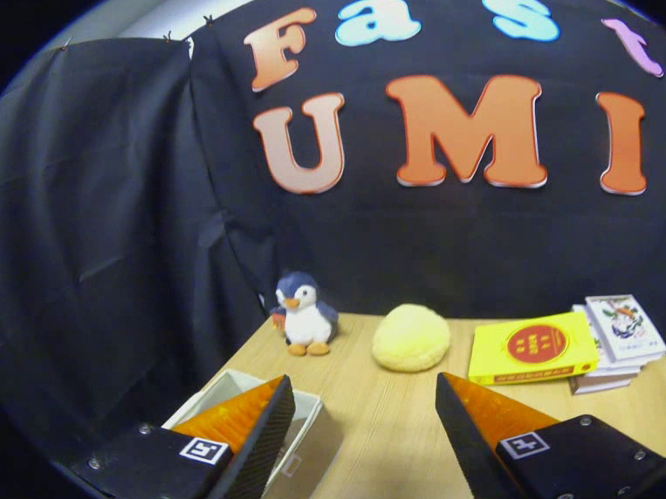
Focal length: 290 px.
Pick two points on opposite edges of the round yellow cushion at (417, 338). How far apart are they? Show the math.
True size ≈ 16.5 cm
Endpoints: (372, 338), (450, 338)
Size in pixels = 450 - 372 = 78 px
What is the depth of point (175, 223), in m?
0.868
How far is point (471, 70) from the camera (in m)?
0.490
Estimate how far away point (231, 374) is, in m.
0.413
